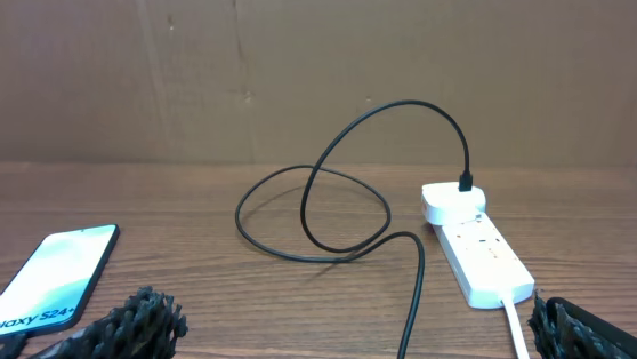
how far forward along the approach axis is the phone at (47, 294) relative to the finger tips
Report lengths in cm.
About 19.1 cm

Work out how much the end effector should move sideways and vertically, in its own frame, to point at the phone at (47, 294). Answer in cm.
29.2 cm to the left; 16.7 cm down

